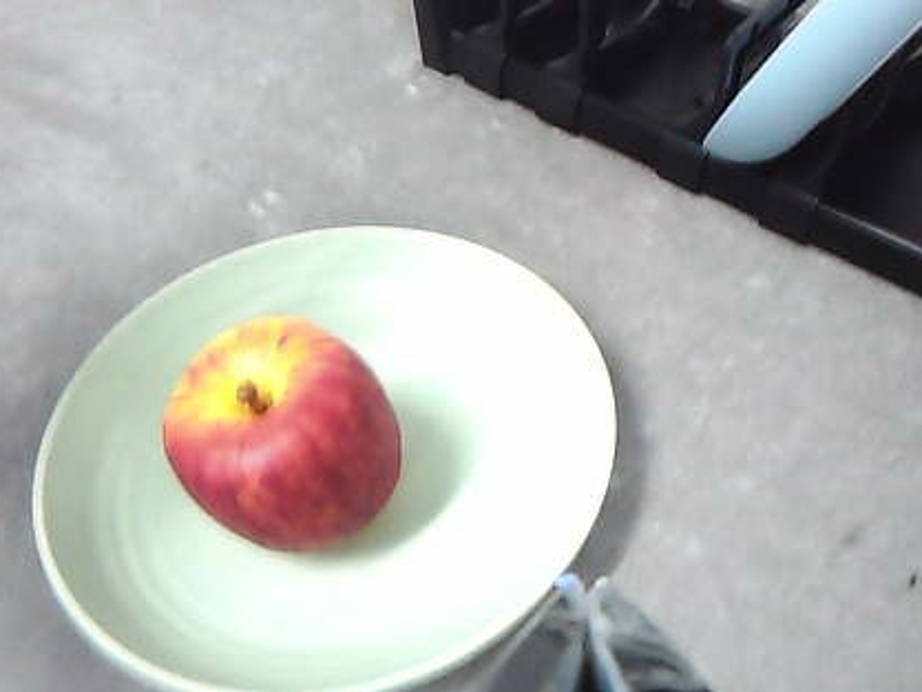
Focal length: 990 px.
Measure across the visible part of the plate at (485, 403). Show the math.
True span ≈ 19.7 cm
Edge pixels: (38, 541), (613, 398)
Span in the image = sqrt((613 - 38)^2 + (541 - 398)^2) = 593 px
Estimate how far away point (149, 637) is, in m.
0.31
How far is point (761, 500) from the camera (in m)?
0.36
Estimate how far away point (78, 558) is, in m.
0.33
